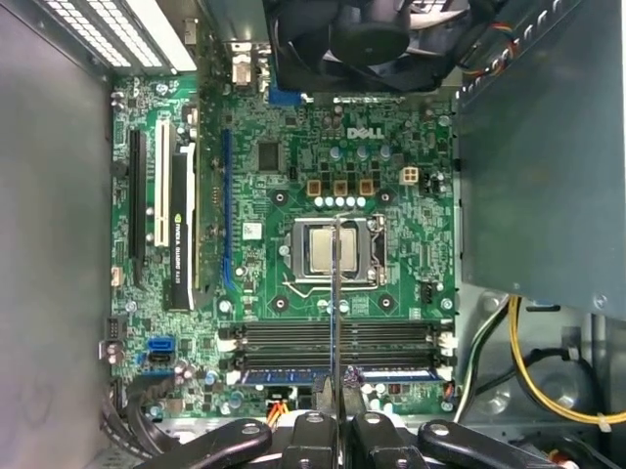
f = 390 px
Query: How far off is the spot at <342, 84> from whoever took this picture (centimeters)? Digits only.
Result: 22.8
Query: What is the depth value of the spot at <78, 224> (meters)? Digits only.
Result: 0.241
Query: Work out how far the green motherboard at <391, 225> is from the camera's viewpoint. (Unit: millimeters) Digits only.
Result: 278
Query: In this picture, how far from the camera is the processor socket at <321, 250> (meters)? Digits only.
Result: 0.271
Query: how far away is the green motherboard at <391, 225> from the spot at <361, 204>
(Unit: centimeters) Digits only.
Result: 2.8
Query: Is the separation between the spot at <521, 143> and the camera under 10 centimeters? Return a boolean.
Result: false
